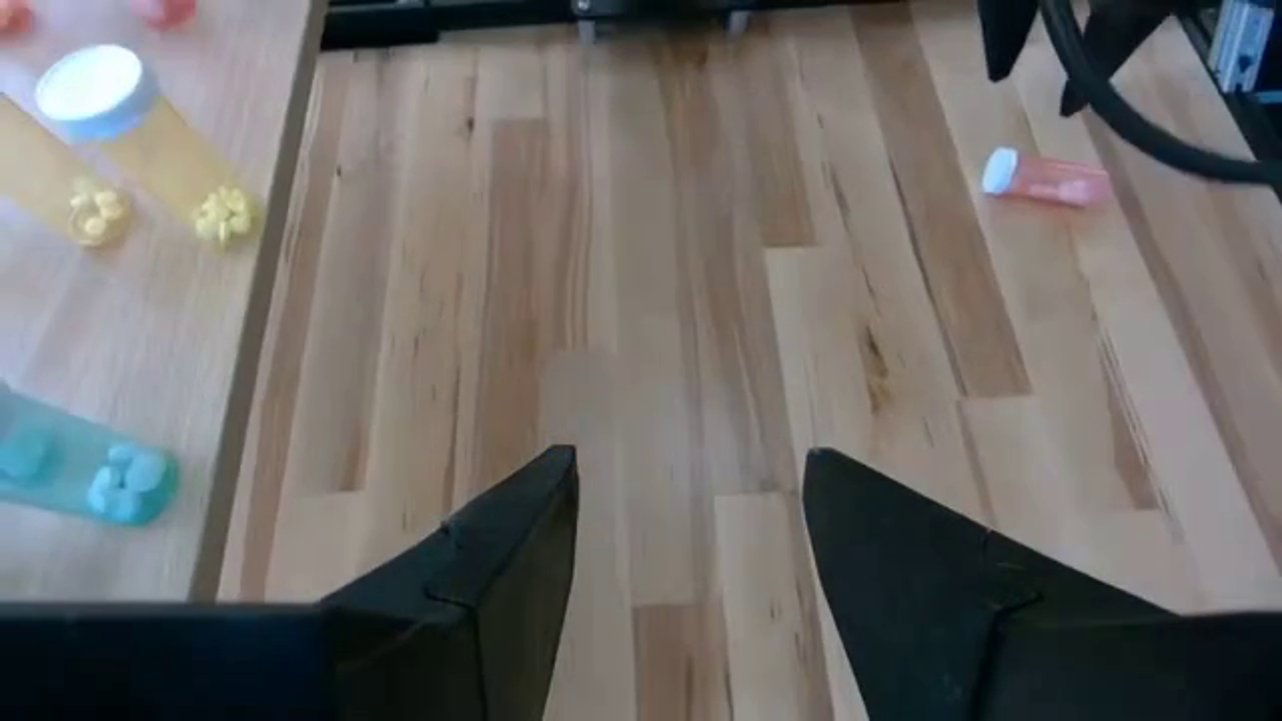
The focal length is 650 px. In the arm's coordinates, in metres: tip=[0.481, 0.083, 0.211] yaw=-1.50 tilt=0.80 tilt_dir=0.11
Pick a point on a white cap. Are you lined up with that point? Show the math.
White cap: pixel (95, 91)
Going straight down, the gripper lands at: (691, 606)
Error right in the image ≈ -0.150 m
Error up in the image ≈ 0.104 m
Image right, in the arm's axes = (cos(yaw), sin(yaw)) = (cos(-1.50), sin(-1.50)) = (0.071, -0.997)
Image up, in the arm's axes = (-sin(yaw), cos(yaw)) = (0.997, 0.071)
Move = error right × image right + error up × image up = -0.150 × (0.071, -0.997) + 0.104 × (0.997, 0.071) = (0.093, 0.157) m
Target = tip + move = (0.481, 0.083) + (0.093, 0.157) = (0.574, 0.240) m
Distance to move = √(0.093² + 0.157²) = 0.182 m
Lined up (within 0.02 m)? 0.182 ≥ 0.02, so no
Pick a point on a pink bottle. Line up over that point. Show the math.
Pink bottle: pixel (1026, 177)
Going straight down, the gripper lands at: (691, 606)
Error right in the image ≈ 0.205 m
Error up in the image ≈ 0.232 m
Image right, in the arm's axes = (cos(yaw), sin(yaw)) = (cos(-1.50), sin(-1.50)) = (0.071, -0.997)
Image up, in the arm's axes = (-sin(yaw), cos(yaw)) = (0.997, 0.071)
Move = error right × image right + error up × image up = 0.205 × (0.071, -0.997) + 0.232 × (0.997, 0.071) = (0.246, -0.188) m
Target = tip + move = (0.481, 0.083) + (0.246, -0.188) = (0.727, -0.105) m
Distance to move = √(0.246² + (-0.188)²) = 0.310 m
Lined up already (within 0.02 m)? 0.310 ≥ 0.02, so no
